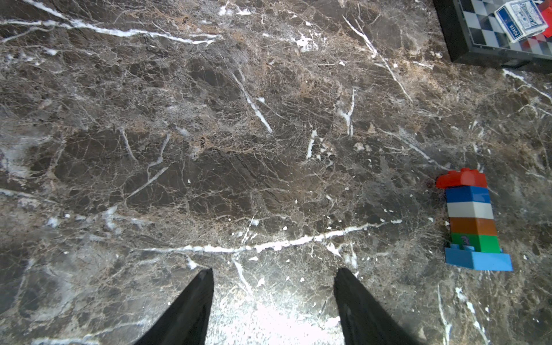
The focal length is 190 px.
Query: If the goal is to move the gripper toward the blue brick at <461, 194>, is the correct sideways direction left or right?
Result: right
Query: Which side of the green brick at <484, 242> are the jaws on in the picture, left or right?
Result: left
